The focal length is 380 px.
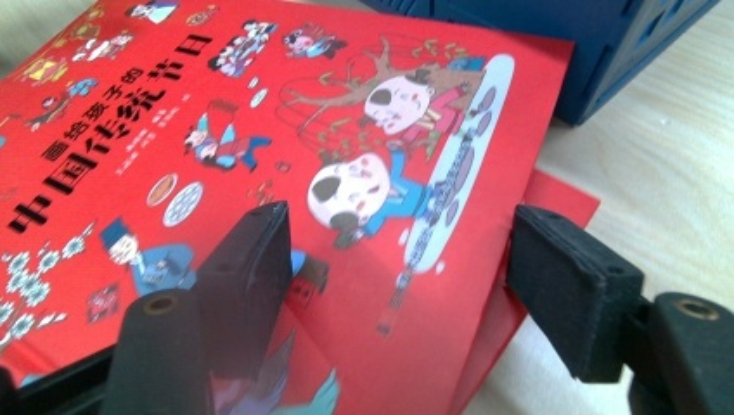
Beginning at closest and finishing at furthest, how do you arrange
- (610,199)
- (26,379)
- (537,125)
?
(26,379) < (537,125) < (610,199)

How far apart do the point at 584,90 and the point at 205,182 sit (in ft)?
0.483

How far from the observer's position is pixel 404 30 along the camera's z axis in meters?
0.154

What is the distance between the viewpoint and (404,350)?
3.72 inches

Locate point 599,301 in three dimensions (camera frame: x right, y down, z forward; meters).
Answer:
(0.040, 0.016, 0.063)

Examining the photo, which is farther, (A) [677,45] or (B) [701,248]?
(A) [677,45]

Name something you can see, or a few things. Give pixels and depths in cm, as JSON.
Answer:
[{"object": "top red book", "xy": [262, 130], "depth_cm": 13.9}]

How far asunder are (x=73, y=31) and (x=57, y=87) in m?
0.045

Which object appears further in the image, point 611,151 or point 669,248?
point 611,151

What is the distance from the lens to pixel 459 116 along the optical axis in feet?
0.420

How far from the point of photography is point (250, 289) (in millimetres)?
67

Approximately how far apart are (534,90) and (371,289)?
0.088 metres

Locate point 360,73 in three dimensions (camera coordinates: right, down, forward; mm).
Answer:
(-2, -52, 146)

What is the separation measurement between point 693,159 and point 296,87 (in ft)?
0.518

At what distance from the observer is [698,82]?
0.535ft

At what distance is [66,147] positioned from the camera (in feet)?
0.497

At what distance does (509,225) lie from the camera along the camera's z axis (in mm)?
93

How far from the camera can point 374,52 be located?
15.0 cm
